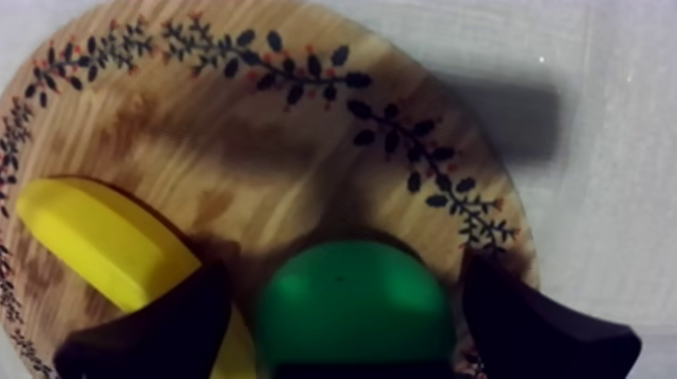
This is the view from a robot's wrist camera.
**From the camera, how far is the surface at column 654, row 175 (meters)? No need to be exact. Leave out the unit.**
0.14

**What's the depth of the wooden board at column 251, row 142 in this frame (meters)? No need to be exact. Leave out the unit. If something is missing from the image, reply "absent".**
0.15

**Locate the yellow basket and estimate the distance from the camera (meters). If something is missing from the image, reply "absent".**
absent

